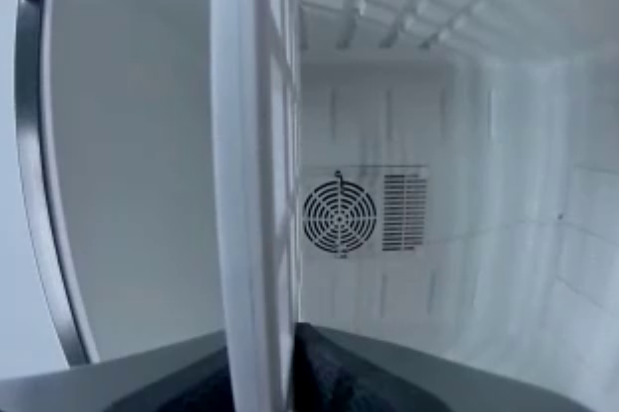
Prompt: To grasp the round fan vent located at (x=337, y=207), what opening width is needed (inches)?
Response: 3.3in

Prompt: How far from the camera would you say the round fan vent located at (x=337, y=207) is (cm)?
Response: 32.4cm

